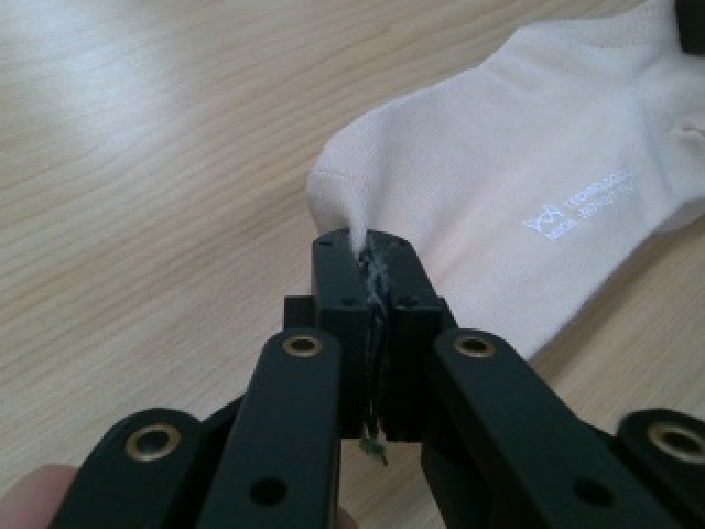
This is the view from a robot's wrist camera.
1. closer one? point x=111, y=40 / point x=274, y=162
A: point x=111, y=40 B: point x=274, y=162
B
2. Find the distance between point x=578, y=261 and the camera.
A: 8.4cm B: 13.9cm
B
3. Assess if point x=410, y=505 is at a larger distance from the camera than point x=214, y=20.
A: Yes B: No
B
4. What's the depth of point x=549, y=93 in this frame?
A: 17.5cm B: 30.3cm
A
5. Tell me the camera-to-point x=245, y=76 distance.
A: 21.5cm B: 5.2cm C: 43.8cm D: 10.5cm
A
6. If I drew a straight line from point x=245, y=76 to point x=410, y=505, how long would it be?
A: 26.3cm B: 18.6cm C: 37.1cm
B
